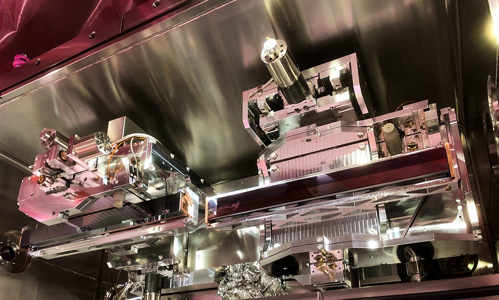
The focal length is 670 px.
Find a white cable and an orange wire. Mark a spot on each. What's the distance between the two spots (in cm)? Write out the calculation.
White cable: pixel (136, 136), depth ≈ 170.7 cm
Orange wire: pixel (113, 154), depth ≈ 167.7 cm
Difference across the image ≈ 7.1 cm
Depth difference = 170.7 − 167.7 = 3.0 cm
Distance = √(difference across the image² + depth difference²) = √(7.1² + 3.0²) = 7.7 cm
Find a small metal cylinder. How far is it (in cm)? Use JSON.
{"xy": [284, 70], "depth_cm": 149.0}
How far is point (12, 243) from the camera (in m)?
1.962
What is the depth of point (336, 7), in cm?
151.7
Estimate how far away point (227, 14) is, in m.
1.547
